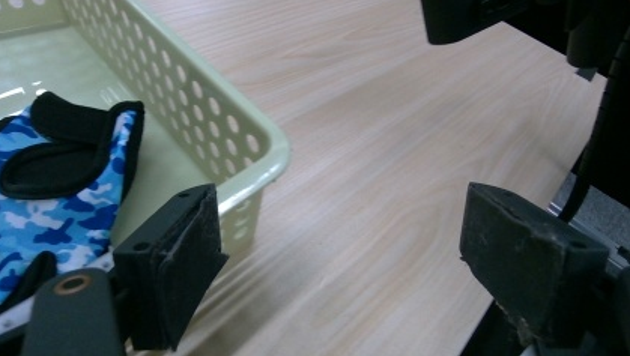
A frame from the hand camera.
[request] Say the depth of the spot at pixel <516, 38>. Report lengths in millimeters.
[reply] 463 mm
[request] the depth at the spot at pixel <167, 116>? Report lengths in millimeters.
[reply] 215 mm
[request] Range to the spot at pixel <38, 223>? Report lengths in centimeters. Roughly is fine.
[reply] 15 cm
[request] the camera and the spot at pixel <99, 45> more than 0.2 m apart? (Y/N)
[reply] Y
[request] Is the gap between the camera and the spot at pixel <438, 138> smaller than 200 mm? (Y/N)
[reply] N
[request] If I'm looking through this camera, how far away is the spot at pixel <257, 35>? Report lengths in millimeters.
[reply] 332 mm
